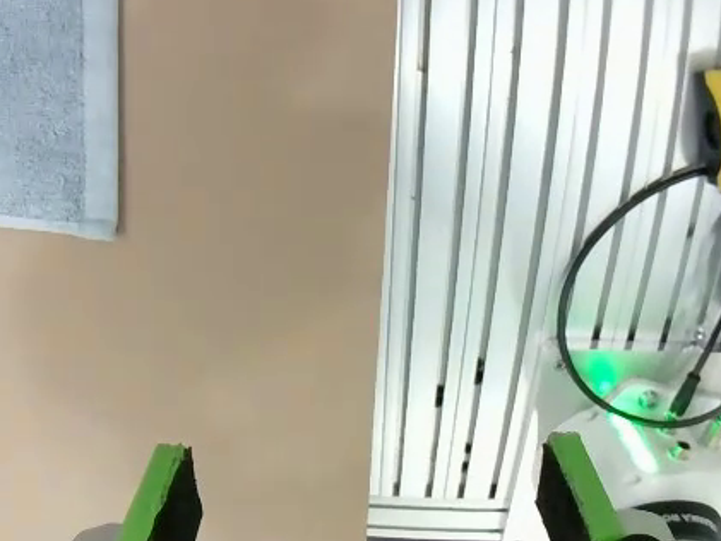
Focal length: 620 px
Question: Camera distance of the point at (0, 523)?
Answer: From the lens, the point at (0, 523) is about 41.7 centimetres away.

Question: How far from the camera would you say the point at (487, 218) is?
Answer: The point at (487, 218) sits 43.3 centimetres from the camera.

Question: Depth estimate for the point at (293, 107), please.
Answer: Looking through the camera, the point at (293, 107) is about 27.1 centimetres away.

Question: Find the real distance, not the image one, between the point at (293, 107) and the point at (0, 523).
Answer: The distance separating the point at (293, 107) and the point at (0, 523) is roughly 41.0 centimetres.

